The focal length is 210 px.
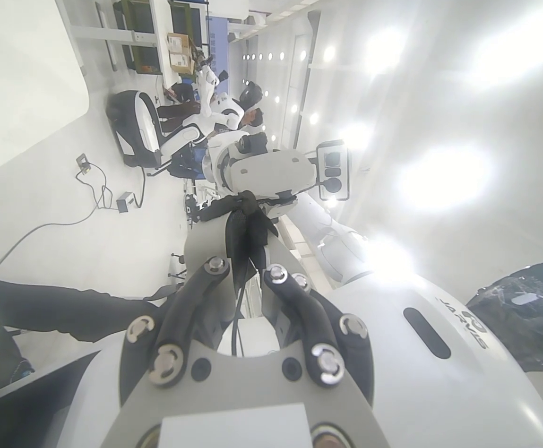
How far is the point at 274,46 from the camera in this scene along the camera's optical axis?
19.890 ft

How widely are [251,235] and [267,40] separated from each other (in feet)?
26.68

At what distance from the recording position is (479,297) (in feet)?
1.60

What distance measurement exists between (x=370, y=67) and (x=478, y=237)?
3.56 m

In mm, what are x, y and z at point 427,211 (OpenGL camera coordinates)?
(2651, 218, -3900)

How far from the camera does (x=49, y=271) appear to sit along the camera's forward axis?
1.05m

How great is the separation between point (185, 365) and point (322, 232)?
50.1 centimetres

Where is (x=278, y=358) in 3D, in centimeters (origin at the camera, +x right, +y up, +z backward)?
(0.2, -4.0, -6.5)

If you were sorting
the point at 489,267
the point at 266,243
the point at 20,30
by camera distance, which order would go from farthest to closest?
the point at 489,267 > the point at 20,30 > the point at 266,243

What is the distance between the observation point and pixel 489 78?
3.02 m

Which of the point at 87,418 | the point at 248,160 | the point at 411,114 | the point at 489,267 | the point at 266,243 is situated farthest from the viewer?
the point at 411,114

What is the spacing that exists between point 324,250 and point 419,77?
4.59 metres

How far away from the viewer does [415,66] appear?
3.68 m

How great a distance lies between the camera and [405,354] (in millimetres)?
306

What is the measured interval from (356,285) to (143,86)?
11.796 ft

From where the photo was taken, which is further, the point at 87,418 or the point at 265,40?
the point at 265,40

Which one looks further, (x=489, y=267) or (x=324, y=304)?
(x=489, y=267)

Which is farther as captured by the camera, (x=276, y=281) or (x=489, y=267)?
(x=489, y=267)

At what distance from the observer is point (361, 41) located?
430.6 centimetres

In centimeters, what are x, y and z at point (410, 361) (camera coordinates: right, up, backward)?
(17.9, -18.0, -30.0)

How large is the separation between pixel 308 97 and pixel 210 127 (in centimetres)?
466.4

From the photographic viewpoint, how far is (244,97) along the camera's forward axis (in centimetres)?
200.2

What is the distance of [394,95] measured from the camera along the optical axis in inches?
158.29
